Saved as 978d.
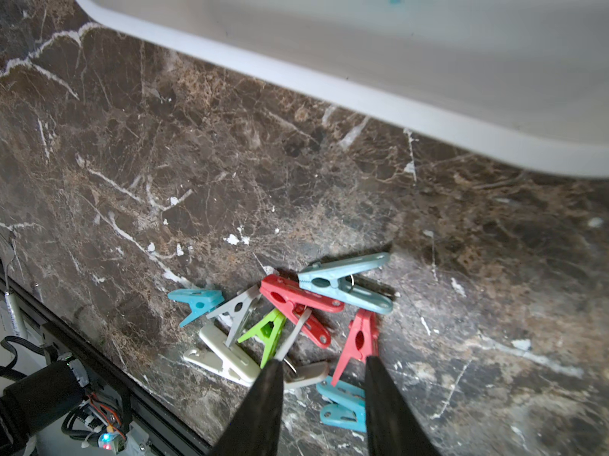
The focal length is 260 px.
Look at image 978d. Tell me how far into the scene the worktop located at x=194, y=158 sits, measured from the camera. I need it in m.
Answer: 0.192
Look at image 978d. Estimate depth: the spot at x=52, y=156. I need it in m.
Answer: 0.299
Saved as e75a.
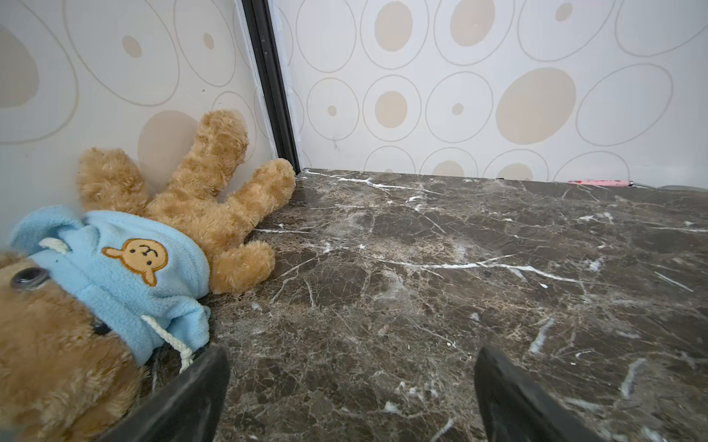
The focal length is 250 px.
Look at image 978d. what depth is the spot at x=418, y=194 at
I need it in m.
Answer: 0.122
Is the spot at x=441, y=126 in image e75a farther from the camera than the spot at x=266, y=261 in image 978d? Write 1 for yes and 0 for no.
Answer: 1
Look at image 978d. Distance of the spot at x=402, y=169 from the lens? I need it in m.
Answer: 0.124
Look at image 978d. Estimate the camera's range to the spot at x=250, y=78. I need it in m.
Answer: 0.156
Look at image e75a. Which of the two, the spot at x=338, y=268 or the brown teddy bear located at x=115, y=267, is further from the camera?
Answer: spot at x=338, y=268
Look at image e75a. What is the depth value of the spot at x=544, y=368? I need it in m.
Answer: 0.184
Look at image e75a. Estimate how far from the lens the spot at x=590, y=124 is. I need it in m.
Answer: 0.378
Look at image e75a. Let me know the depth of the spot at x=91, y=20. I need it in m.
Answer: 0.222
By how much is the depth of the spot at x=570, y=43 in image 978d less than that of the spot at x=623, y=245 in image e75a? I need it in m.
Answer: 0.190
